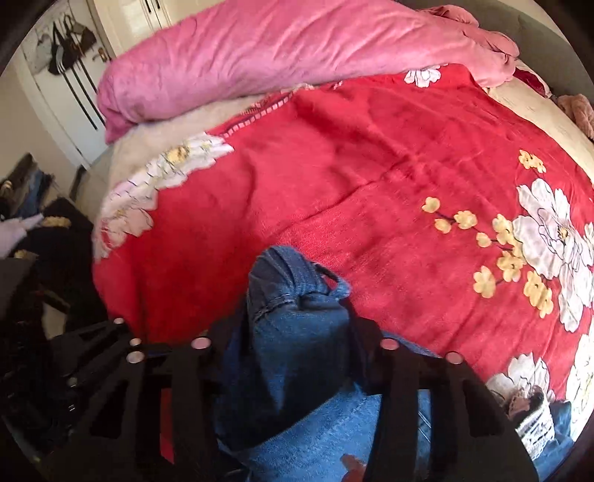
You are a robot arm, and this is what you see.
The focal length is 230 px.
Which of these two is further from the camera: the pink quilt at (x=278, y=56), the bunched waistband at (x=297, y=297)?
My answer is the pink quilt.
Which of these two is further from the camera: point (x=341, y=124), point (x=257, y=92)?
My answer is point (x=257, y=92).
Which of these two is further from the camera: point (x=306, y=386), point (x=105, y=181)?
My answer is point (x=105, y=181).
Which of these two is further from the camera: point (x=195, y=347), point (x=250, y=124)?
My answer is point (x=250, y=124).
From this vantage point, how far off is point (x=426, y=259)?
Approximately 14.1 centimeters.
